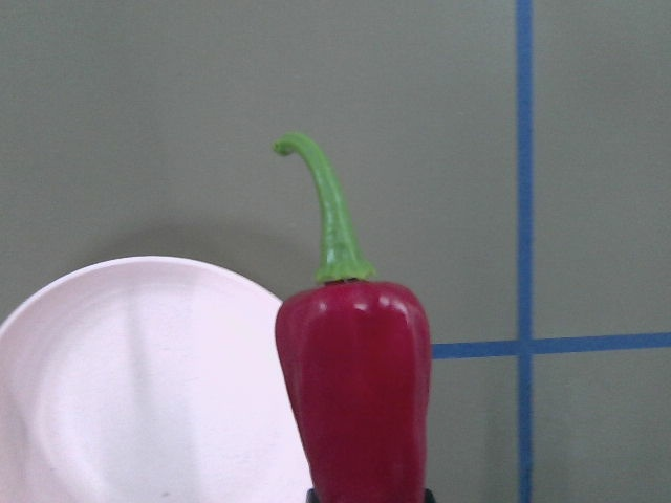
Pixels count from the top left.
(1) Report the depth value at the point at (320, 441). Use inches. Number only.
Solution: 5.3
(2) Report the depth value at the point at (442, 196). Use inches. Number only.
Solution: 11.7
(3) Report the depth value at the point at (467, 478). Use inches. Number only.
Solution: 12.6
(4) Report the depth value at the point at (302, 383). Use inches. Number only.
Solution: 5.3
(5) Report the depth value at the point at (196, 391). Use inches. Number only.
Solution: 11.3
